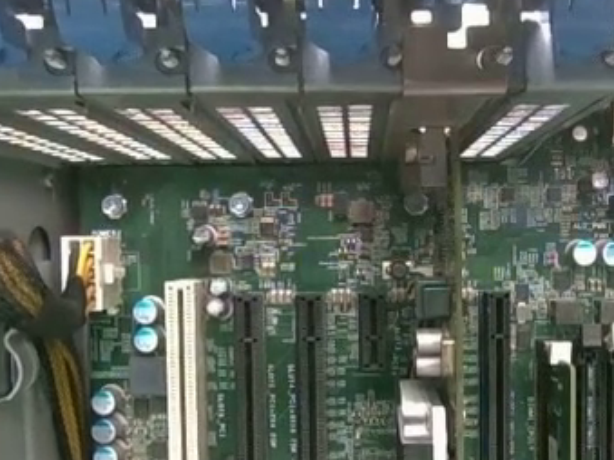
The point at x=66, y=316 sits 7.5 in from the camera.
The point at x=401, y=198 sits 9.4 in from the camera.
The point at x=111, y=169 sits 9.7 in from the camera.
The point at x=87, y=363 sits 9.6 in from the camera.
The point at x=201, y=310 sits 9.3 in from the camera.
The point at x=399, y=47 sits 5.2 in from the camera.
